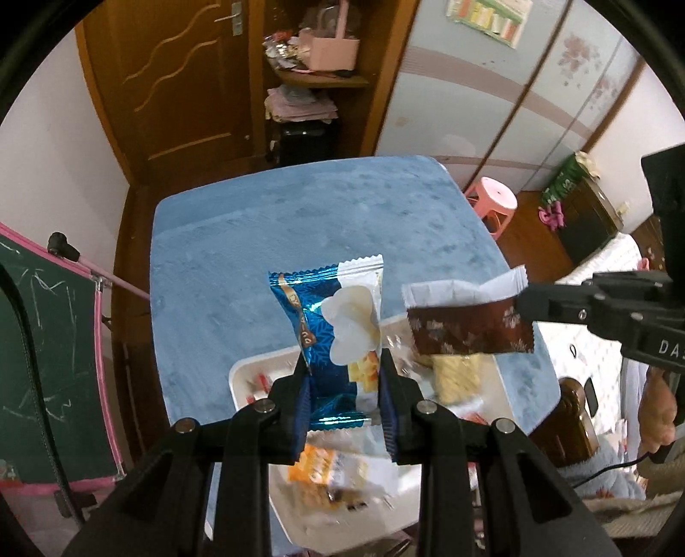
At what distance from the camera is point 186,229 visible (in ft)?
1.329

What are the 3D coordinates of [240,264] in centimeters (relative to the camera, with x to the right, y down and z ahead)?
(-15.7, -4.2, 39.4)

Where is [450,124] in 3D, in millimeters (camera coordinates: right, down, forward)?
(485, -736, 919)

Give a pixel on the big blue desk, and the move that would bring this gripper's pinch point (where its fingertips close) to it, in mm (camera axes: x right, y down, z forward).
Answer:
(266, 240), offset (-122, -118, 287)

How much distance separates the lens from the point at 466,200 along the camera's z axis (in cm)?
53.5

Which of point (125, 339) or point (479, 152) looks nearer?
point (125, 339)

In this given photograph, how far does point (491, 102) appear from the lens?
32.28 inches

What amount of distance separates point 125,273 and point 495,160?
7.019ft

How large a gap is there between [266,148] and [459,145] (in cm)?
110.3

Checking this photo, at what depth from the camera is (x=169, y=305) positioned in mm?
347

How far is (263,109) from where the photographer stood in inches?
45.13

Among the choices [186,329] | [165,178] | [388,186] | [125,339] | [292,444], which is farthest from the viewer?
[165,178]

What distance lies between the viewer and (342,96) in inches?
35.50

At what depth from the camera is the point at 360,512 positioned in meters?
0.255

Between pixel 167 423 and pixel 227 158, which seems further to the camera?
pixel 227 158

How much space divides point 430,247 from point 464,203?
17.9 cm

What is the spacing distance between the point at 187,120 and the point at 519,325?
1.603 meters

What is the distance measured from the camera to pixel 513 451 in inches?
2.02
